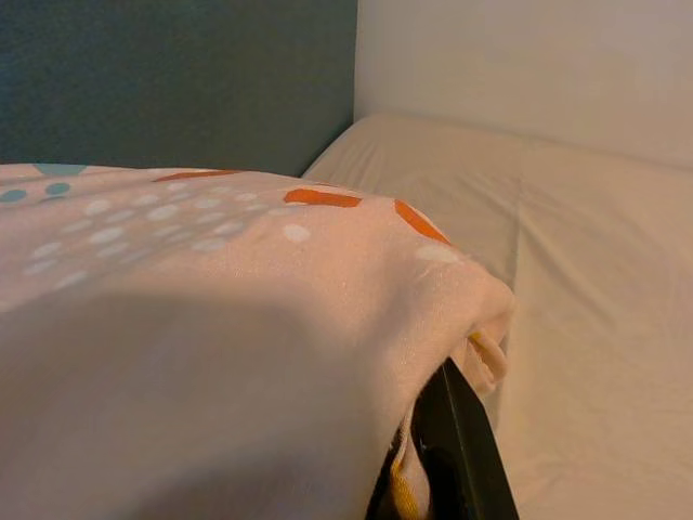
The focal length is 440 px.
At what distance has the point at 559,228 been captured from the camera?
642 millimetres

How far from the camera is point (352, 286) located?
0.08 meters

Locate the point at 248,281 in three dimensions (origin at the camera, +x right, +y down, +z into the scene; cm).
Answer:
(-1.9, 0.5, 8.5)

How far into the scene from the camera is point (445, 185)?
2.401 feet

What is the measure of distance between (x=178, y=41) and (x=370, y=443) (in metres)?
0.43

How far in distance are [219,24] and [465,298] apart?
46.5cm

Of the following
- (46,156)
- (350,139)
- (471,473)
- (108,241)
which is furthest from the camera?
(350,139)

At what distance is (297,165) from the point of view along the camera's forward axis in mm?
736

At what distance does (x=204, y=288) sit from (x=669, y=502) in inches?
18.23

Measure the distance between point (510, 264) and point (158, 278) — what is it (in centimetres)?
55.6

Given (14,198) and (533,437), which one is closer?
(14,198)

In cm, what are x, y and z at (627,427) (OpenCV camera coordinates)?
(26.9, 16.7, 41.9)

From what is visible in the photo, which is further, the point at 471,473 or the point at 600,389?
the point at 600,389

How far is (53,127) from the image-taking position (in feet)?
1.04

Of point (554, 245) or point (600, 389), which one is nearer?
point (600, 389)

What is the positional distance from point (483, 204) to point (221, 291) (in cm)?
66.2

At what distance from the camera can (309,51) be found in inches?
25.09

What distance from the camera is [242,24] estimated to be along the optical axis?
47.2cm

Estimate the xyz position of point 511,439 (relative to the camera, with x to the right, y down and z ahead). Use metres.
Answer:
(0.155, 0.176, 0.413)

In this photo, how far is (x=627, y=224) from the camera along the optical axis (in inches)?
25.81

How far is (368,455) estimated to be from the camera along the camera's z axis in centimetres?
6.4

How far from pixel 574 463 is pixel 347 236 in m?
0.41

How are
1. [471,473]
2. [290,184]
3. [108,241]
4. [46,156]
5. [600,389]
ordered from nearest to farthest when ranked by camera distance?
[471,473] → [108,241] → [290,184] → [46,156] → [600,389]
